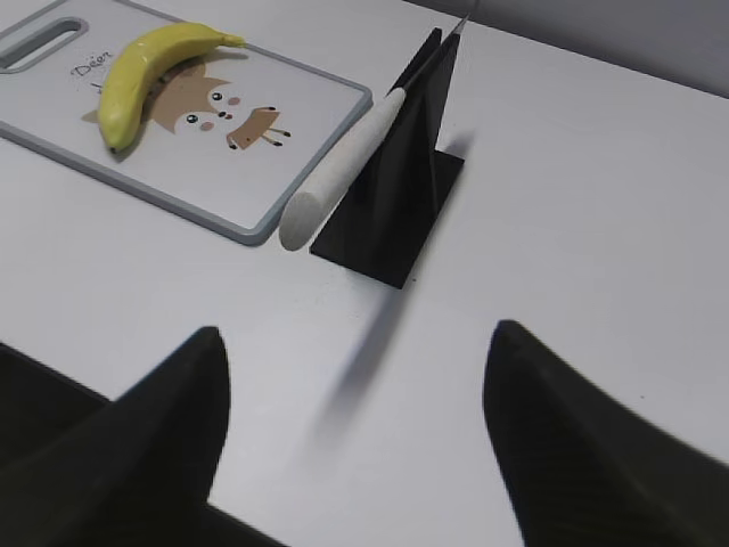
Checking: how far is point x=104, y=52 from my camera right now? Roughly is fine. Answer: about 22 inches
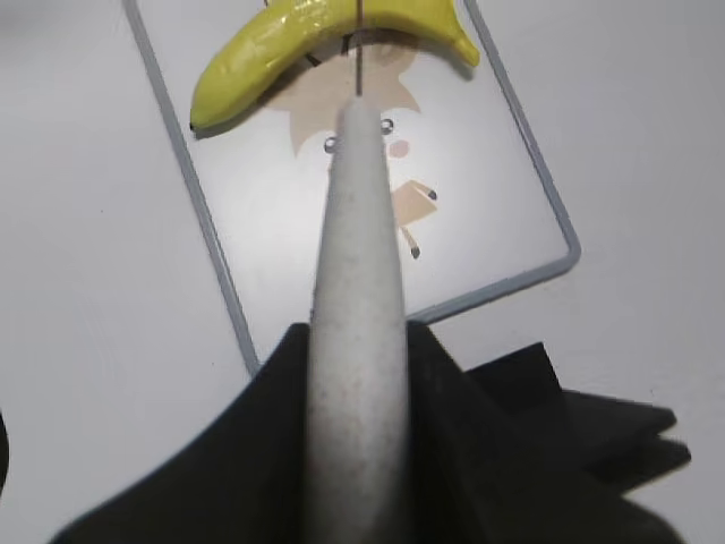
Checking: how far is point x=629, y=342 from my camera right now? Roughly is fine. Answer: about 14 inches
